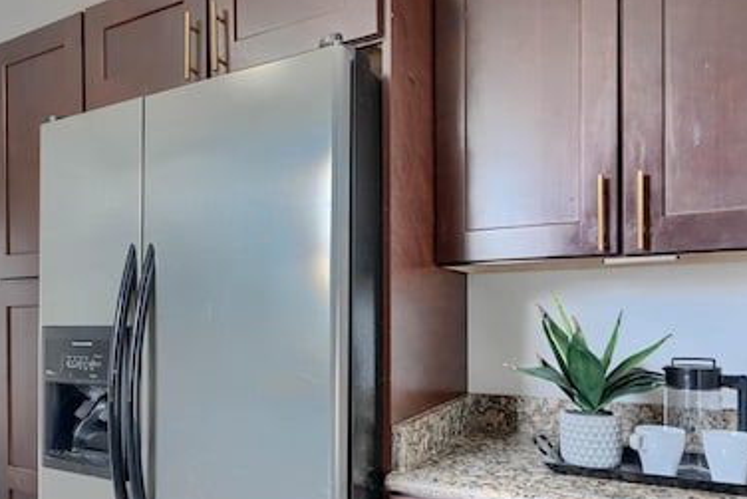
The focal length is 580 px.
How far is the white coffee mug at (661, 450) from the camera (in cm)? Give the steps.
Opposite edges: (629, 444), (685, 444)
True size ≈ 11.9 cm
Size in pixels = 685 - 629 = 56 px
Depth = focal length × true size / size in pixels = 580 × 11.9 / 56 = 123.2 cm
